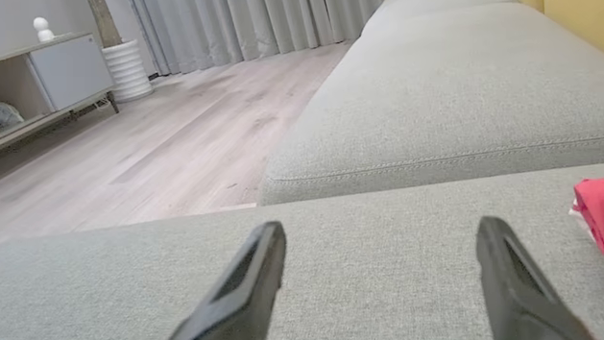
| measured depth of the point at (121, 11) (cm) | 373.2 |
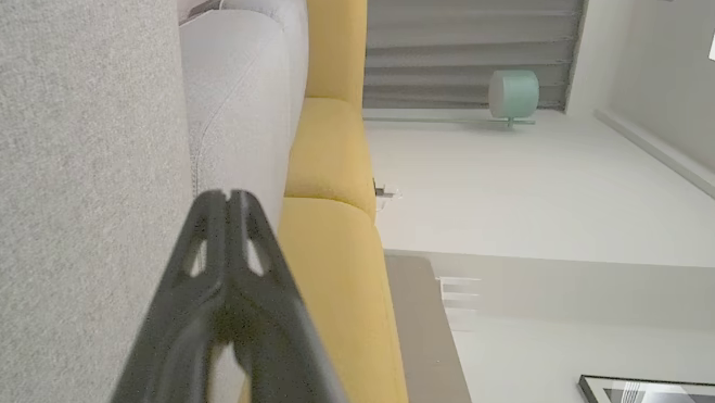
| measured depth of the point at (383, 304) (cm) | 137.0 |
